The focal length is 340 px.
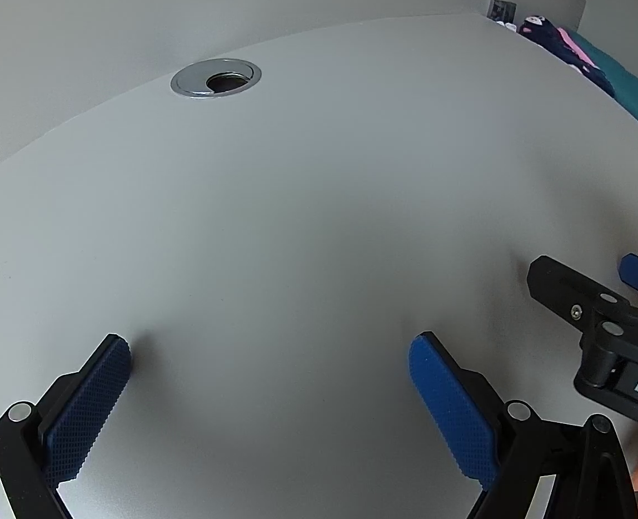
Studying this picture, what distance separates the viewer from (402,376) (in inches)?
4.68

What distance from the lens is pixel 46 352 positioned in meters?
0.10

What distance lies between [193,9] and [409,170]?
0.20 m

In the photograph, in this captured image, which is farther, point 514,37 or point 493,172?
point 514,37

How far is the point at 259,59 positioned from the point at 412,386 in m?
0.26

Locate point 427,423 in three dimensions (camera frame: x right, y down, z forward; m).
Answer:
(0.041, 0.058, 0.110)

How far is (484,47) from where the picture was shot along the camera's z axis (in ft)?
1.15

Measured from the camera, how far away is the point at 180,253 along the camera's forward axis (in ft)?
0.45

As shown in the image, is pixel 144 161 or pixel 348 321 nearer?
pixel 348 321

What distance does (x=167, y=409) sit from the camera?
0.335ft

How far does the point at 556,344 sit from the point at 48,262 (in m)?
0.24

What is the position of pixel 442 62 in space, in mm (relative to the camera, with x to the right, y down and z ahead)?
(129, -192, 285)

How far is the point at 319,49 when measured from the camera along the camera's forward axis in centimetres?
26.5

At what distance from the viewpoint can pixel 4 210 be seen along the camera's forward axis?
0.14 m

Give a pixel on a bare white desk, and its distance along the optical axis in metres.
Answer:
[298,208], 0.156 metres

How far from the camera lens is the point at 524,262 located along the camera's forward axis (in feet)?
0.51

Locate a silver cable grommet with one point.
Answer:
[215,78]

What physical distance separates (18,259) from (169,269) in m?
0.09

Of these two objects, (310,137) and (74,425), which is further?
(310,137)
